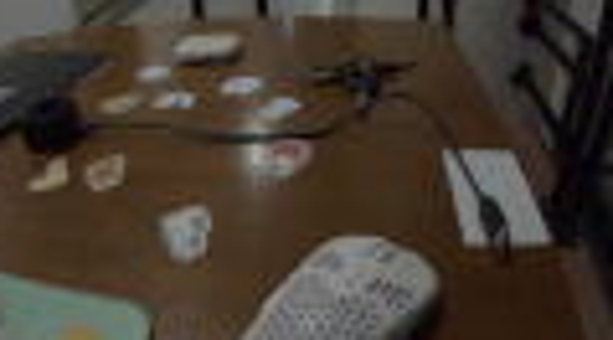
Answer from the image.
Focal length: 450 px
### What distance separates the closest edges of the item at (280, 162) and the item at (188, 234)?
around 5.4 cm

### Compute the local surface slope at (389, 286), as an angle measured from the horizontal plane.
around 24 degrees

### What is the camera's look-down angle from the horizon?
around 37 degrees

